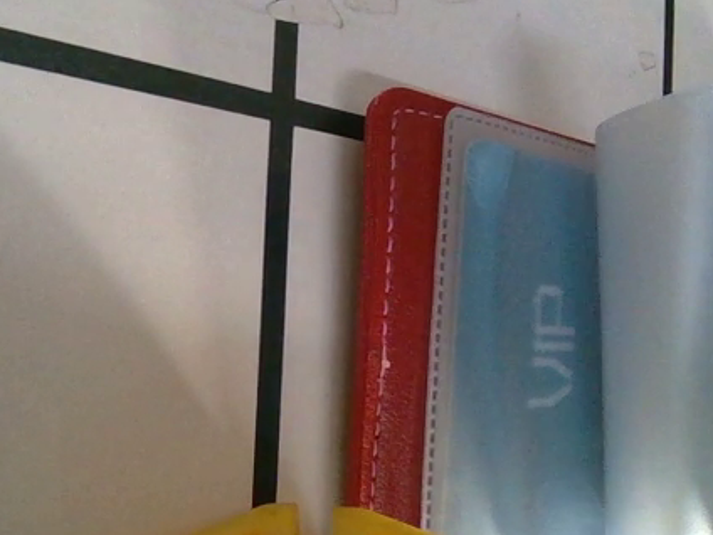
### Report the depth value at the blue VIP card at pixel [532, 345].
11.4 centimetres

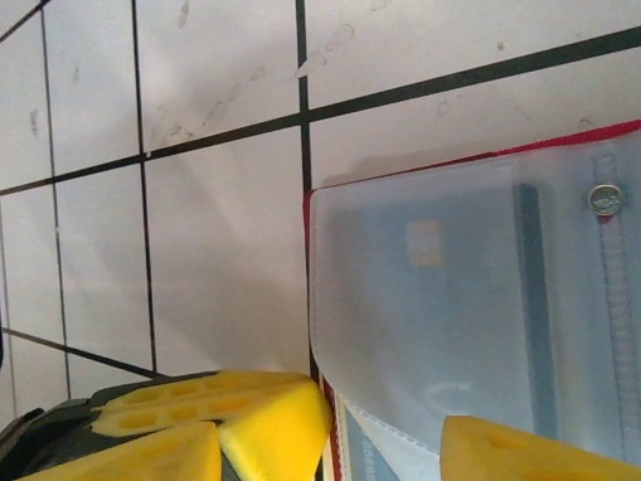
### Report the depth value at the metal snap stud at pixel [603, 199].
9.9 centimetres

